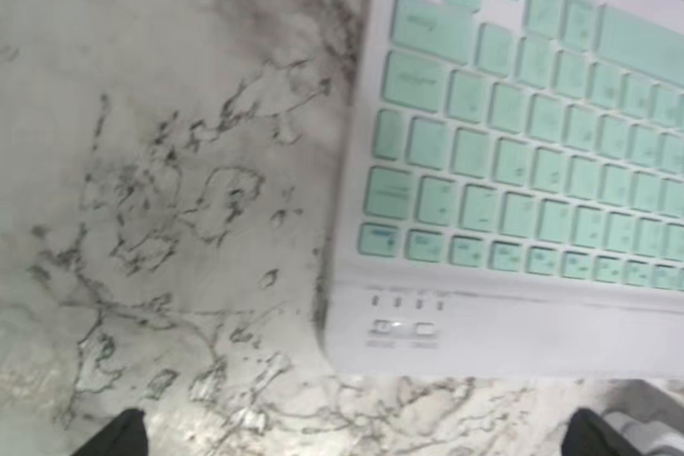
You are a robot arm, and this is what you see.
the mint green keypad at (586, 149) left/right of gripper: Right.
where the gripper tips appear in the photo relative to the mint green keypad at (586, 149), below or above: Below.
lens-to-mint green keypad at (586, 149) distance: 16.7 cm.
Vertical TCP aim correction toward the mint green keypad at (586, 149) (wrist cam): Up.
